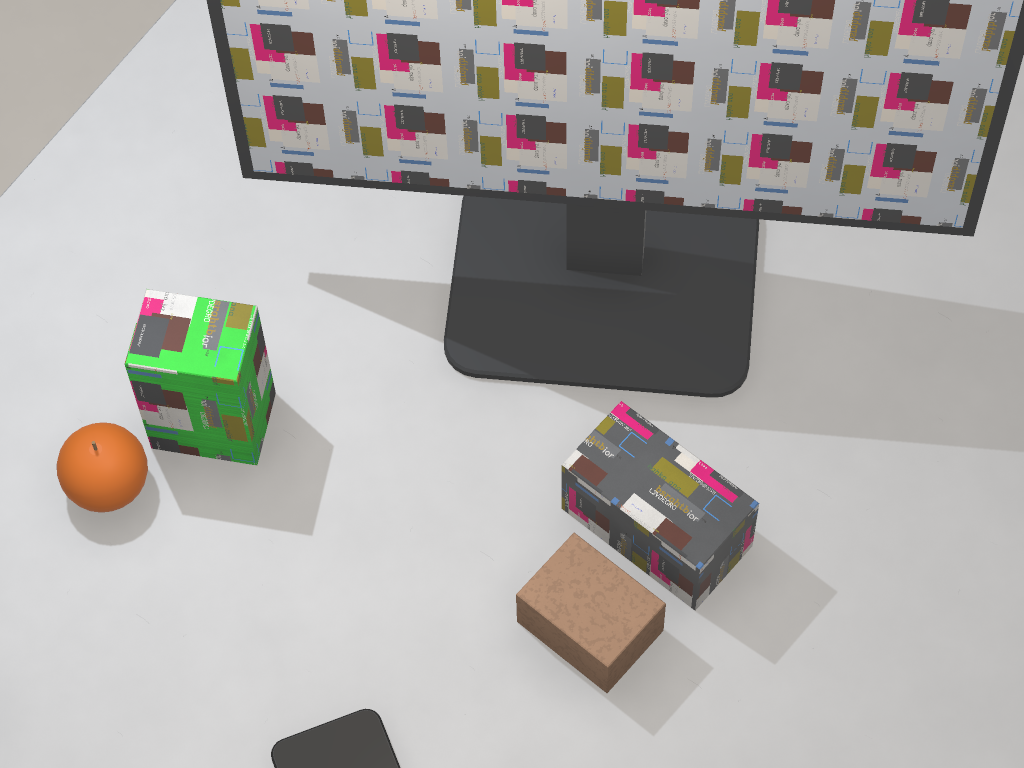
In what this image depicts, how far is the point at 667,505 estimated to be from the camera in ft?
5.661

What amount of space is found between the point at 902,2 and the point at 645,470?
37.6 centimetres

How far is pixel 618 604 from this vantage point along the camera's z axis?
1.717 m

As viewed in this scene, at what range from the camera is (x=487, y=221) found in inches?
74.92

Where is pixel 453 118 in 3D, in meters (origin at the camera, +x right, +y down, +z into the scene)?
(-0.039, -0.175, 1.702)

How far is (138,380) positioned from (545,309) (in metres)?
0.309

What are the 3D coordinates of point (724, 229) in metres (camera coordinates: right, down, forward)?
(0.156, -0.113, 1.896)

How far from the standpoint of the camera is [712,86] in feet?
5.376

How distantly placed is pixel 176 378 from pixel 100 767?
264 millimetres

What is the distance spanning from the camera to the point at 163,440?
1.815 meters

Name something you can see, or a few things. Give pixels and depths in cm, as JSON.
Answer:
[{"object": "box", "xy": [201, 376], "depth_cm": 171.3}]

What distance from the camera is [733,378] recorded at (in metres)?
1.839

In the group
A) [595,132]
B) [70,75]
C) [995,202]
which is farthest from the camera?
[70,75]

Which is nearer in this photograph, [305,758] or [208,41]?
[305,758]

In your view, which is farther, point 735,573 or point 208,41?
point 208,41

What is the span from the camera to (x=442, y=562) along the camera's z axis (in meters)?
1.787

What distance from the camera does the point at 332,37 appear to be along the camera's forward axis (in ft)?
5.362

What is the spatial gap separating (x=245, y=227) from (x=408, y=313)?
0.143 m
